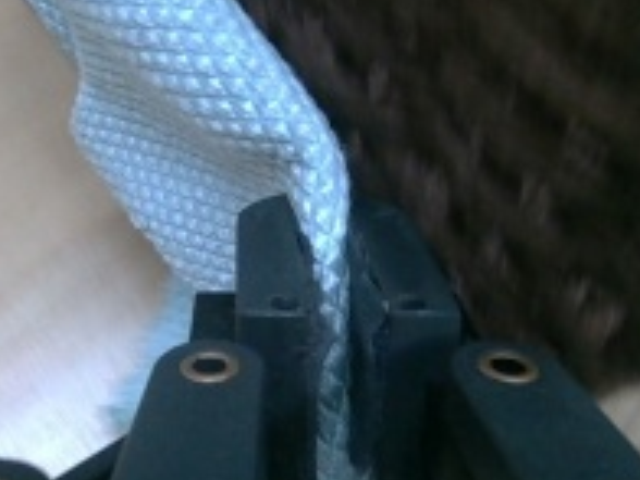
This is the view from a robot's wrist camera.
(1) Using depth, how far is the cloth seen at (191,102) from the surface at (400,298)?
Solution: I get 4.5 cm.
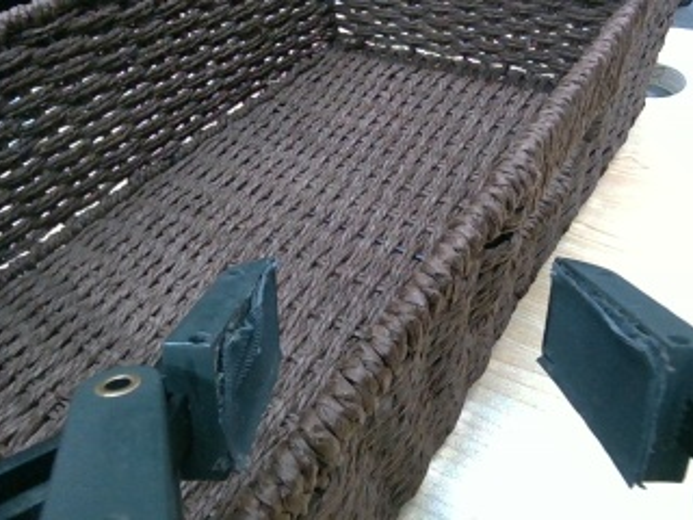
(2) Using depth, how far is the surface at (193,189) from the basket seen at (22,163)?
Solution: I get 8.6 cm.
